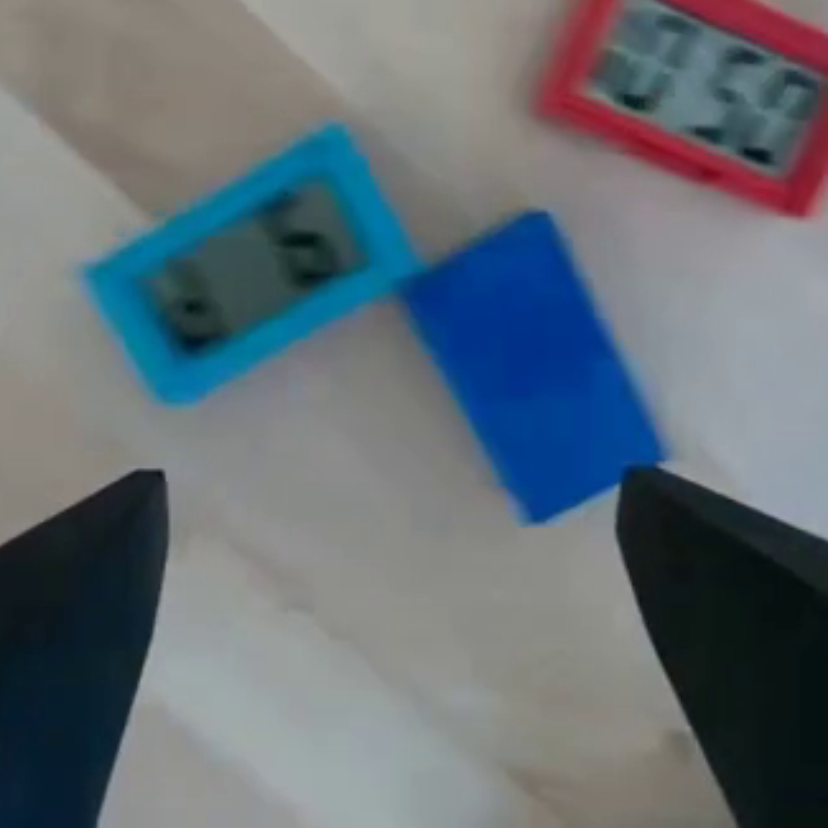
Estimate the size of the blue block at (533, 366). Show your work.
Actual size: about 6.4 cm
Endpoints: (470, 245), (598, 492)
Size in the image = sqrt((598 - 470)^2 + (492 - 245)^2) = 278 px
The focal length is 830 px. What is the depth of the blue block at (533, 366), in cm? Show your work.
Depth = focal length * actual size / size in the image = 830 * 6.4 / 278 = 19.1 cm
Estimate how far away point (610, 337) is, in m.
0.180
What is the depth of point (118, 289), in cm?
17.6
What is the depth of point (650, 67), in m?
0.169
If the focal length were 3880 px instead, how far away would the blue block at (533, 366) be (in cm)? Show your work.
Depth = focal length * actual size / size in the image = 3880 * 6.4 / 278 = 89.3 cm
